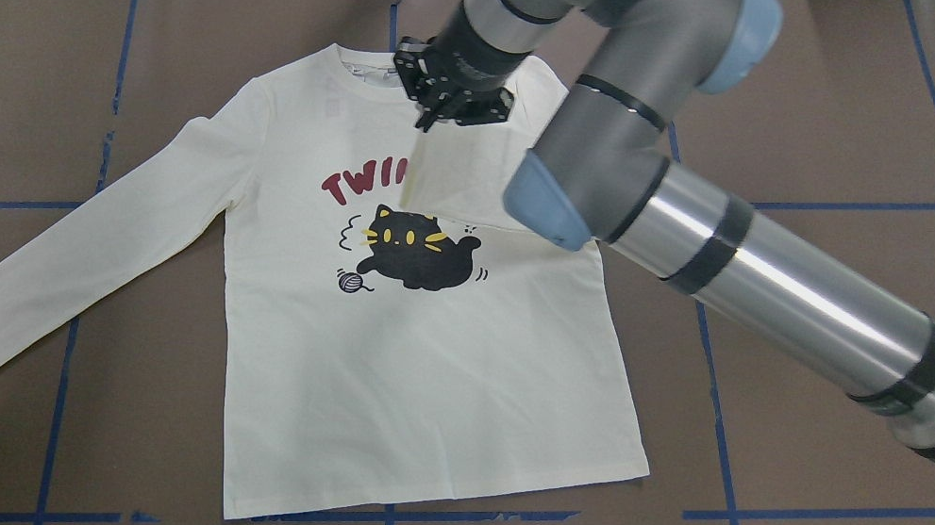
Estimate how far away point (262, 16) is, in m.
1.017
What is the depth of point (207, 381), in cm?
81.6
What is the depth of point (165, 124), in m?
0.940
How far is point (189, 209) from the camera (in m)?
0.892
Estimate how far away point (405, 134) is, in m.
0.937
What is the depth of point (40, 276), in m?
0.855
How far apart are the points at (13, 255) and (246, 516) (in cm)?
46.2
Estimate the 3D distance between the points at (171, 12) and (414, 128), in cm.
42.1
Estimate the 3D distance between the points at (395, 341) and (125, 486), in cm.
35.8
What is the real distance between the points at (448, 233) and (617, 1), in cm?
45.3
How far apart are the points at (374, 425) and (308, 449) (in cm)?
8.1
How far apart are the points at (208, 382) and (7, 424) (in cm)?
24.0
